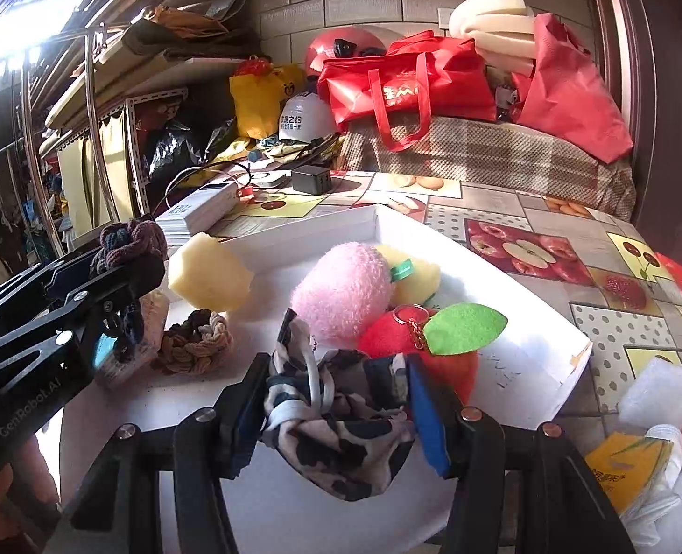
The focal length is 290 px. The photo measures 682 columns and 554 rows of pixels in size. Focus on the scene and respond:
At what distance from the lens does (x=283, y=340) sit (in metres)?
0.101

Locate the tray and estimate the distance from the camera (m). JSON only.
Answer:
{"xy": [505, 347], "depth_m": 0.171}

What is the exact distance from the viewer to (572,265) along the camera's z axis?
0.247m

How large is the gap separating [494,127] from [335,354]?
581 millimetres

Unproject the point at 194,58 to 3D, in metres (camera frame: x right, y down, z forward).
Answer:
(-0.373, -0.568, 0.509)

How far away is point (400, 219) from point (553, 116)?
483 mm

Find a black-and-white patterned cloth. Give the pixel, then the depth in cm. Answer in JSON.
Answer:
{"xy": [342, 426], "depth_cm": 7.9}

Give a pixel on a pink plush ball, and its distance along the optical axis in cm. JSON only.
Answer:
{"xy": [342, 291], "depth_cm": 16.3}

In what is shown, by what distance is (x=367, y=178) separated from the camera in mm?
483

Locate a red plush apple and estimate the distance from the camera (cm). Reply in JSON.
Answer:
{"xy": [417, 342], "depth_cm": 12.8}

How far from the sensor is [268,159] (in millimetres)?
737

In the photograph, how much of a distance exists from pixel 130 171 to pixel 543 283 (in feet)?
3.667

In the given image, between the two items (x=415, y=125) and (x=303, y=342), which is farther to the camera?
(x=415, y=125)

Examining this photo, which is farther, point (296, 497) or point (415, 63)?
point (415, 63)

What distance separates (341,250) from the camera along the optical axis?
18.1 cm

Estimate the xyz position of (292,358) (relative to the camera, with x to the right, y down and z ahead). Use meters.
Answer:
(-0.017, 0.029, 0.098)

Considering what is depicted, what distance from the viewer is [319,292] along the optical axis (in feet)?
0.547

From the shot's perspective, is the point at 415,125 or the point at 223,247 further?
the point at 415,125

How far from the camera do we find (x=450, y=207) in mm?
371

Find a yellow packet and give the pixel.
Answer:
(631, 459)

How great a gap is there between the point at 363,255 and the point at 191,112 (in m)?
0.997

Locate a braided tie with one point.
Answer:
(197,342)

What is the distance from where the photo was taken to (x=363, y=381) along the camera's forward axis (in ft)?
0.344
